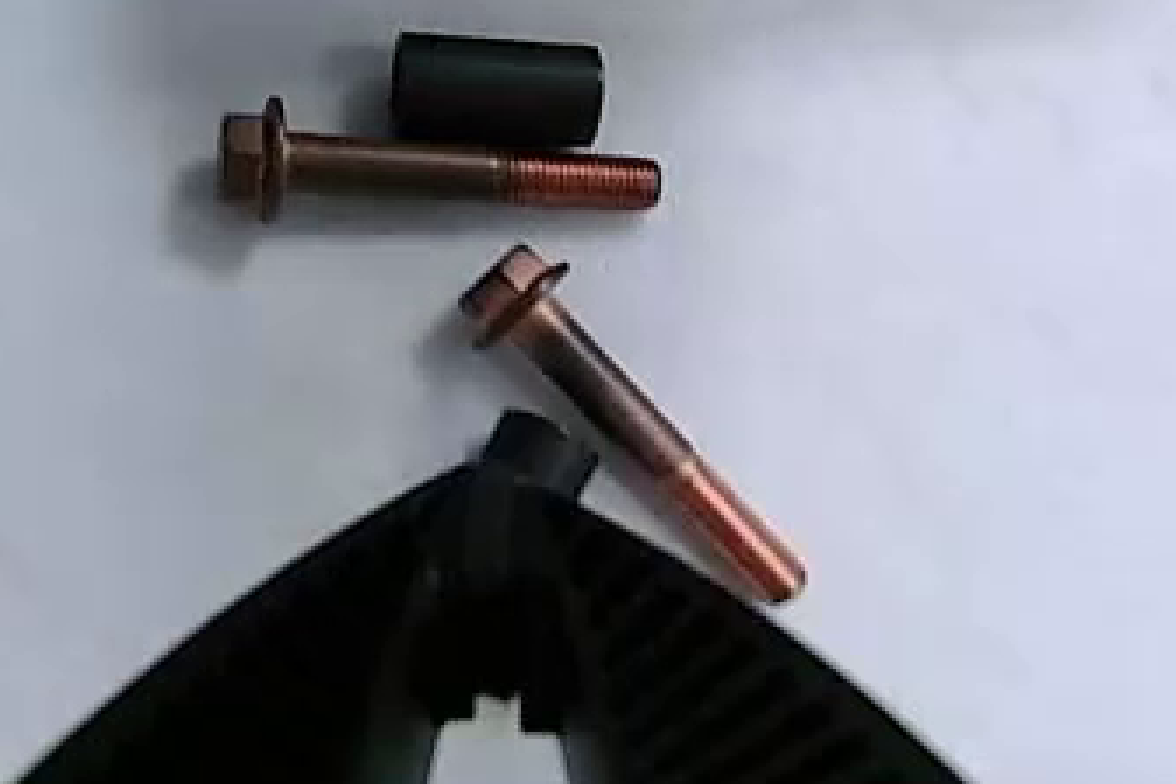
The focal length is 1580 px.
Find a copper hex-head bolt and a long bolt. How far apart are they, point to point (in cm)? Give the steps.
Copper hex-head bolt: at (516, 306), depth ≈ 25.1 cm
Long bolt: at (267, 159), depth ≈ 24.6 cm
Offset across the image ≈ 4.5 cm
Depth offset = 25.1 − 24.6 = 0.5 cm
Distance = √(offset across the image² + depth offset²) = √(4.5² + 0.5²) = 4.5 cm
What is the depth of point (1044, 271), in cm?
29.2
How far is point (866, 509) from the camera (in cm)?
27.0
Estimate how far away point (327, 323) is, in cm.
25.6
